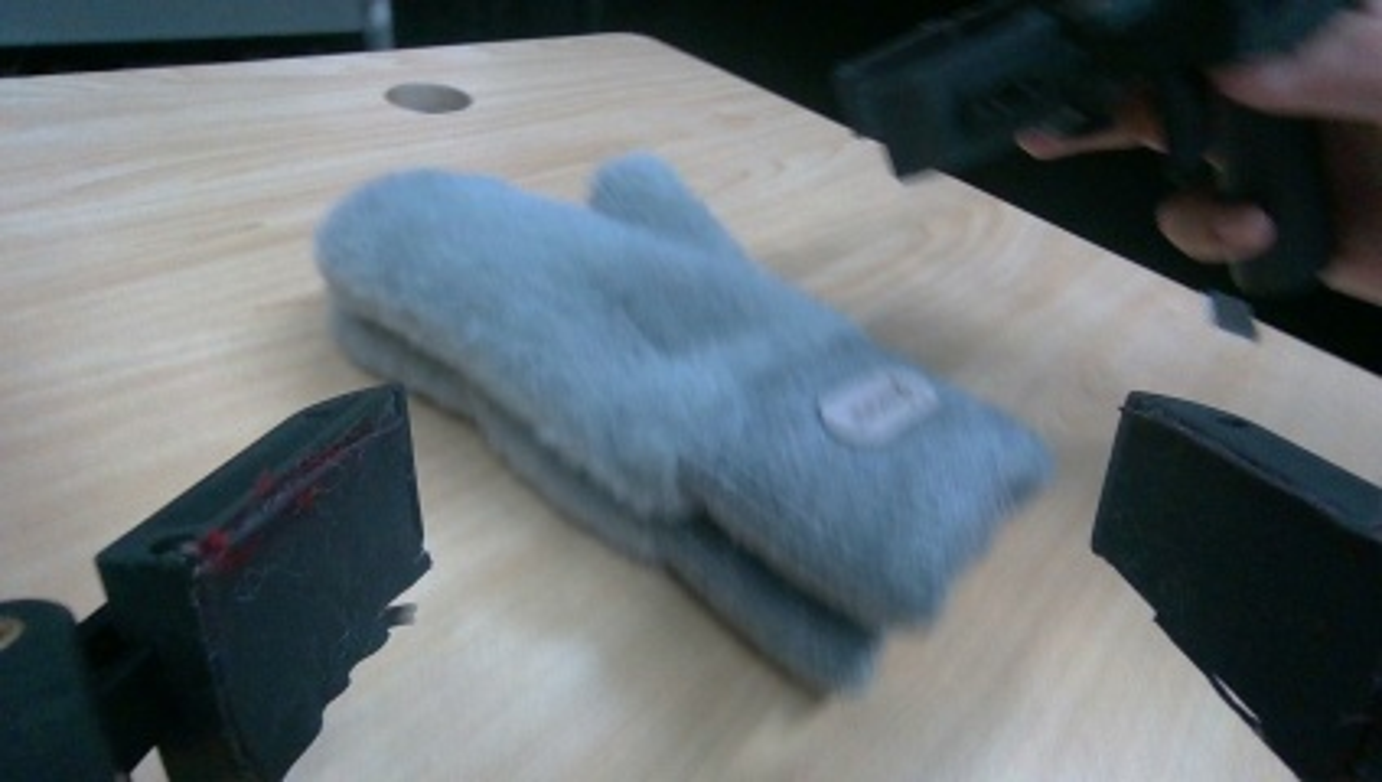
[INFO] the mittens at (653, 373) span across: 94mm
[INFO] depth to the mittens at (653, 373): 197mm
